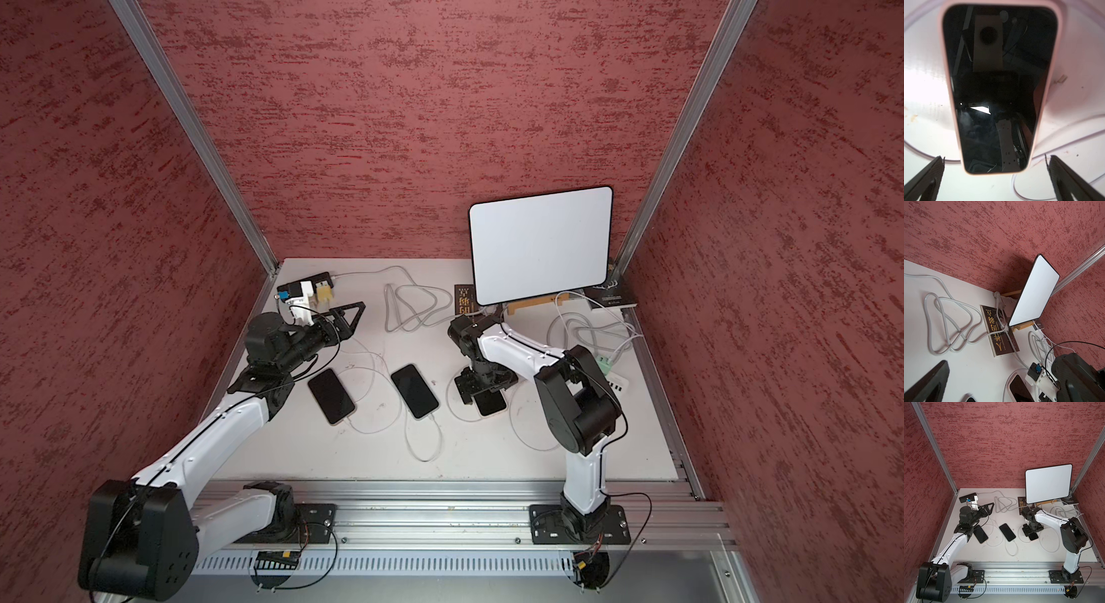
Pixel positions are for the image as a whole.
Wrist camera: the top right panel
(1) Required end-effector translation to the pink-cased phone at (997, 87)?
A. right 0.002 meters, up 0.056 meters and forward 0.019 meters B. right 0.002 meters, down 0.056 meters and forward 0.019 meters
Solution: A.
